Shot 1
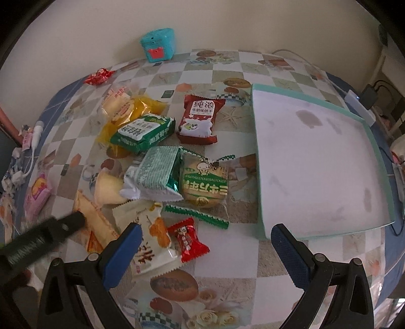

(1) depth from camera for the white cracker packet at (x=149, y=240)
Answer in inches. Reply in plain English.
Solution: Estimated at 5.4 in.
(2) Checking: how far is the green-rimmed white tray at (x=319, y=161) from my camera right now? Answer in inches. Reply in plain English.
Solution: Estimated at 7.2 in.
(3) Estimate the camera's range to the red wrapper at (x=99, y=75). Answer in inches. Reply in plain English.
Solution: Around 10.9 in.
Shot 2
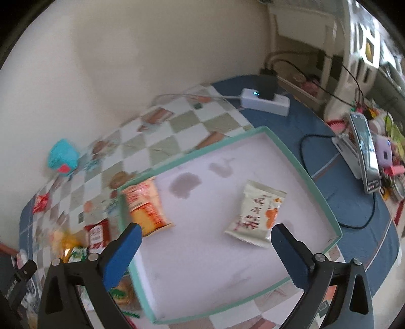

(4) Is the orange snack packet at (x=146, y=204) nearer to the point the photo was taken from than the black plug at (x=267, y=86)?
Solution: yes
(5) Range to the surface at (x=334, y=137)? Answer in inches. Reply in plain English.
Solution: 10.2 in, roughly.
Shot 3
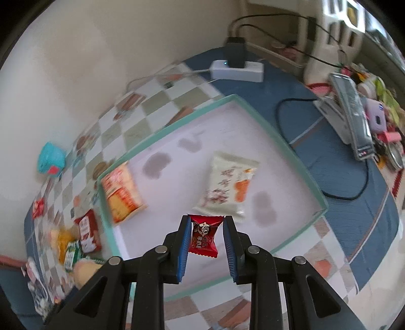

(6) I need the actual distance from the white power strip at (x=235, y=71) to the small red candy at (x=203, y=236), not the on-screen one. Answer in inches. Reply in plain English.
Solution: They're about 12.6 in apart.
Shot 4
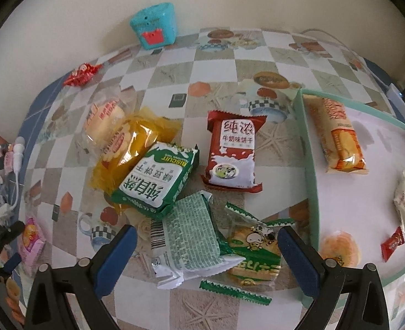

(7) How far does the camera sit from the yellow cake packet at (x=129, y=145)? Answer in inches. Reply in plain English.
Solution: Looks like 5.5 in.
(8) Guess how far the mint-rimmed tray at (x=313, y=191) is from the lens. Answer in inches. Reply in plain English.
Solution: 5.0 in from the camera.
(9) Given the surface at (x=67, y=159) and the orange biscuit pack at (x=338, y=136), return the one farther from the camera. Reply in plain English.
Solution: Farther: the surface at (x=67, y=159)
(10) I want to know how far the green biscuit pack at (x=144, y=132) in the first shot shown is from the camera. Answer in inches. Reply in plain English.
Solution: Roughly 6.2 in from the viewpoint.
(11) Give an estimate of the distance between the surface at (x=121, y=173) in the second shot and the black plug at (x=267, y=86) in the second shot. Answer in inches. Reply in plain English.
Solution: Best guess: 14.4 in.
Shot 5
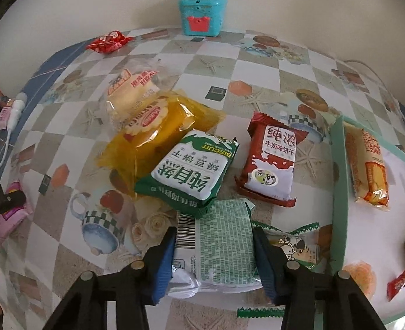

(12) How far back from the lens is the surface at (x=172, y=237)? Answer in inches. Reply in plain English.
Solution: Depth: 3.9 in.
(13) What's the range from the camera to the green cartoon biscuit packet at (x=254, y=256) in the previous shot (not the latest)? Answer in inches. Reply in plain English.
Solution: 4.4 in from the camera.
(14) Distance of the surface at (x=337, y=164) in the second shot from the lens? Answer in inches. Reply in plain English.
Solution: The camera is 9.0 in from the surface at (x=337, y=164) in the second shot.
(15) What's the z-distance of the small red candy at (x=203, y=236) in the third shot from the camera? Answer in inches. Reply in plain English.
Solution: I'd estimate 4.9 in.
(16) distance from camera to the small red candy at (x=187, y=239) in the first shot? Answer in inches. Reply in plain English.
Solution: The camera is 5.5 in from the small red candy at (x=187, y=239) in the first shot.
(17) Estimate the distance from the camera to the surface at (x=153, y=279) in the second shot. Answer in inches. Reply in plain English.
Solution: Around 7.4 in.
